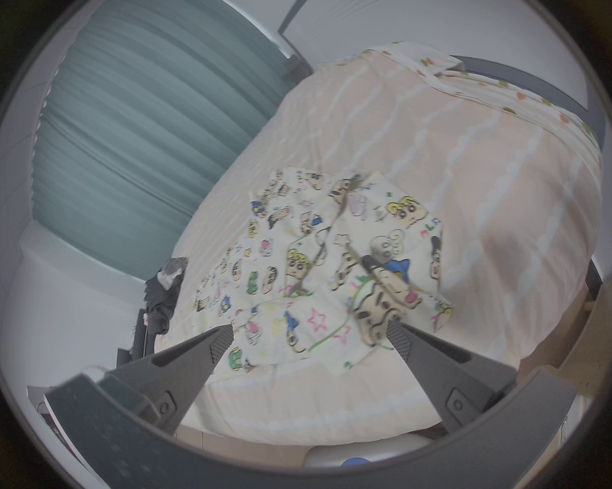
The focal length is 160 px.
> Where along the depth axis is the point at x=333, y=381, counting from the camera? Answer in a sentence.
The camera is 152 millimeters from the point at x=333, y=381.
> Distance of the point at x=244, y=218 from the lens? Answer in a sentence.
I'd say 481 millimeters.
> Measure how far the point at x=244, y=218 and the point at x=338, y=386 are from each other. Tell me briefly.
Roughly 468 millimeters.
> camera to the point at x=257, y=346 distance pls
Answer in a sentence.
That's 224 millimeters.
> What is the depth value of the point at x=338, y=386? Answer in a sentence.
It's about 146 millimeters away.
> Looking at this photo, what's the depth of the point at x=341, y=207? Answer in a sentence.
I'd say 242 millimeters.
